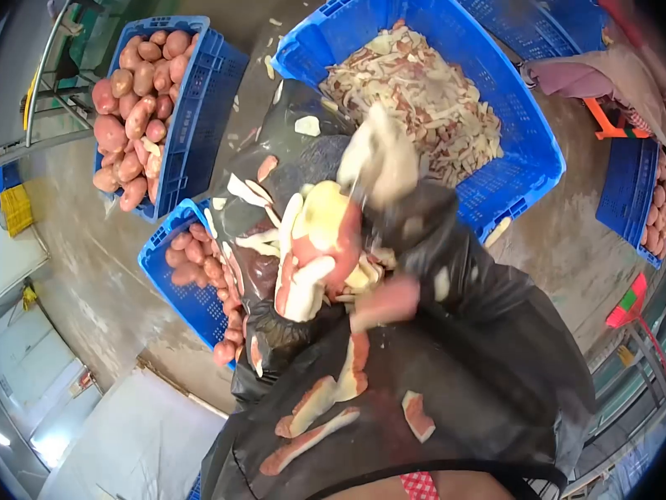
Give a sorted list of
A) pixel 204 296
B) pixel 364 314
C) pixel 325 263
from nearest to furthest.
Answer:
pixel 364 314 → pixel 325 263 → pixel 204 296

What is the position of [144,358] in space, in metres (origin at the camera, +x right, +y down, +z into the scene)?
(-1.560, 0.918, 1.556)

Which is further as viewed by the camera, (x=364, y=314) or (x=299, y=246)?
(x=299, y=246)

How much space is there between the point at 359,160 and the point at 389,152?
3.3 centimetres

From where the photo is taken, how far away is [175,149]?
53.7 cm

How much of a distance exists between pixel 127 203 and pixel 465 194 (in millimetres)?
941

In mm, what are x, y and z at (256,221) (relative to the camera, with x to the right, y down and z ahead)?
(-124, -46, 401)

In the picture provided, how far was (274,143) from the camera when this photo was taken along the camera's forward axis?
31.1cm

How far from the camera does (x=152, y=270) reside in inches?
27.64

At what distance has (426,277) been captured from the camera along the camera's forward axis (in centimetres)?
28.5

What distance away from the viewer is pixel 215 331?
81.6 cm

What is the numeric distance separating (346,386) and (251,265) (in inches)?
10.04

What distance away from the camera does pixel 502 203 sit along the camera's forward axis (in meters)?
0.46

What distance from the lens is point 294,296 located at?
0.29m

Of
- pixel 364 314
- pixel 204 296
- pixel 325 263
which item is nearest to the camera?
pixel 364 314

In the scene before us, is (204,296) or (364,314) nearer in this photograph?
(364,314)

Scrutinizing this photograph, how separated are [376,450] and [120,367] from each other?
309.0cm

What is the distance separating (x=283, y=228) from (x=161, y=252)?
65.1cm

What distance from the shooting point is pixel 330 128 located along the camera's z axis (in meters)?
0.32

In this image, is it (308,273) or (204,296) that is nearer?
(308,273)

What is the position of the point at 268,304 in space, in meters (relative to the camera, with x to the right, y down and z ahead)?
(-0.089, 0.075, 0.339)

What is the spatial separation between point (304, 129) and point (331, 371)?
0.29 metres

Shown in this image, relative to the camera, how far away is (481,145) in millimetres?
627
